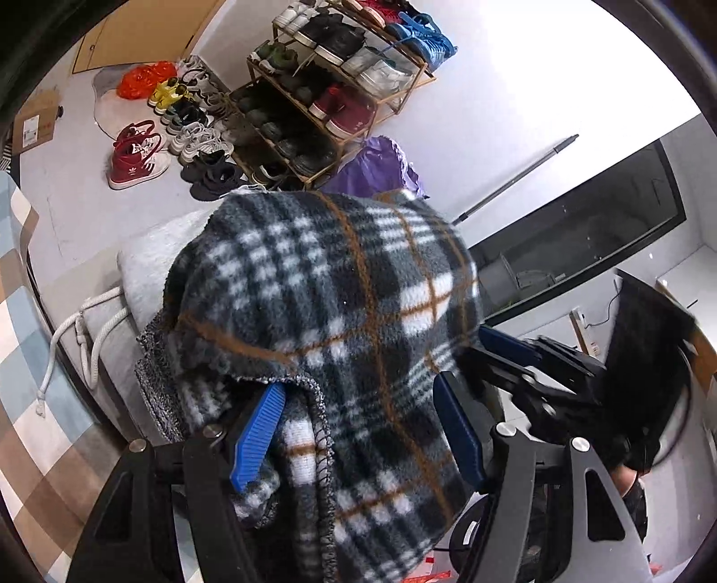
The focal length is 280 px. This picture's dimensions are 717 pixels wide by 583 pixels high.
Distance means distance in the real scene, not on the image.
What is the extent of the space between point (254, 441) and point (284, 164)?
1.188 meters

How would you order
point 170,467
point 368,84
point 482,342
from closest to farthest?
1. point 170,467
2. point 482,342
3. point 368,84

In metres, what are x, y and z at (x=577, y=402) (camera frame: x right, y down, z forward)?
(0.131, 0.058, 0.123)

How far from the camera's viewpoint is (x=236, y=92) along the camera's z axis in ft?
2.930

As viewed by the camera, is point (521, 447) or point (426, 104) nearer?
point (521, 447)

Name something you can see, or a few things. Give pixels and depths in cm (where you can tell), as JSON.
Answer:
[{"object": "checked rug", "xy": [27, 359]}, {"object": "large plaid fleece garment", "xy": [332, 305]}, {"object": "purple bag", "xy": [377, 166], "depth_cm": 86.8}, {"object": "wooden shoe rack", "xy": [323, 90], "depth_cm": 79.5}]

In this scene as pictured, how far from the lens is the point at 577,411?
0.123 m

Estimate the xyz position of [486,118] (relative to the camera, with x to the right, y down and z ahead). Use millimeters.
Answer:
(470, -713, 793)

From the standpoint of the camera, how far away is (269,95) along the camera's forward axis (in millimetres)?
911

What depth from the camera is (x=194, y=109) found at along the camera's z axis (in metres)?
0.831

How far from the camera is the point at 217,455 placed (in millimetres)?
64

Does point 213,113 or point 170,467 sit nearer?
point 170,467

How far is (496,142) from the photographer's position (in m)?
0.831

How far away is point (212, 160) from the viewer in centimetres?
84.7

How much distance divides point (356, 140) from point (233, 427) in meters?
1.091

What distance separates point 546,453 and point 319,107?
109.4 cm

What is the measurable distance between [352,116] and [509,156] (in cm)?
60.8

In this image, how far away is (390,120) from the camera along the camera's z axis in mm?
926
